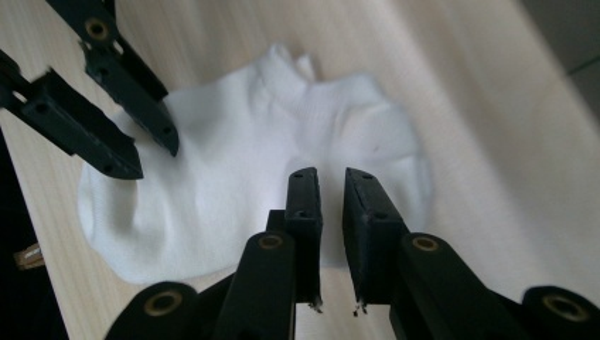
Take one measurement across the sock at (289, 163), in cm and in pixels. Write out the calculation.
Actual size ≈ 14.4 cm
Opposite edges: (96, 248), (405, 114)
Size in pixels = sqrt((405 - 96)^2 + (248 - 114)^2) = 337 px
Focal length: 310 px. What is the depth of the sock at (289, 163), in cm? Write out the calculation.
Depth = focal length * actual size / size in pixels = 310 * 14.4 / 337 = 13.2 cm
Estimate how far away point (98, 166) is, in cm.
10.9
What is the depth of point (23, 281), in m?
0.24
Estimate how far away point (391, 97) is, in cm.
13.8
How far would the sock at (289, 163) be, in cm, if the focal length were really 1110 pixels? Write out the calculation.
Depth = focal length * actual size / size in pixels = 1110 * 14.4 / 337 = 47.4 cm
